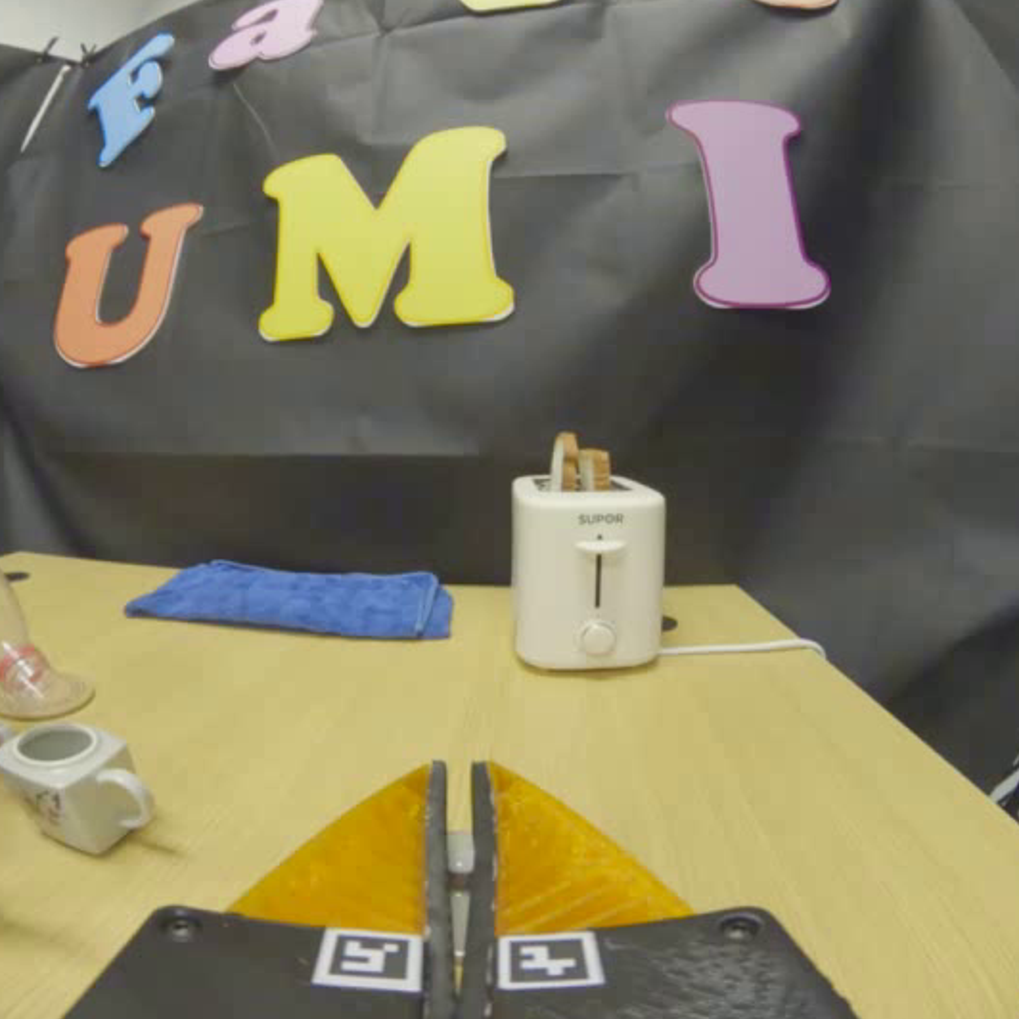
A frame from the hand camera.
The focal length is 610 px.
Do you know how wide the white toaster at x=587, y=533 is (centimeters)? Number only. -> 12.3
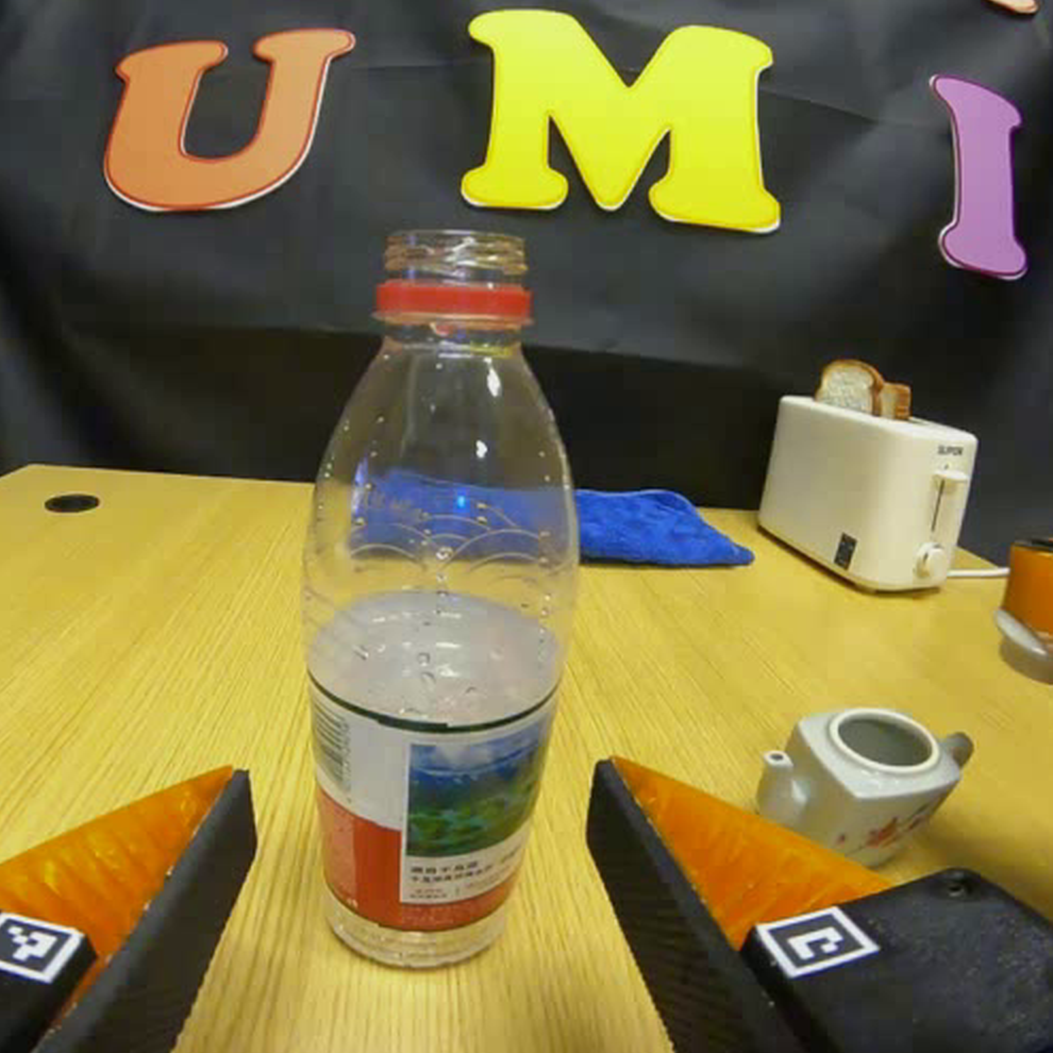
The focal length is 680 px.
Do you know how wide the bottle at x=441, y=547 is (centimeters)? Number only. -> 5.0
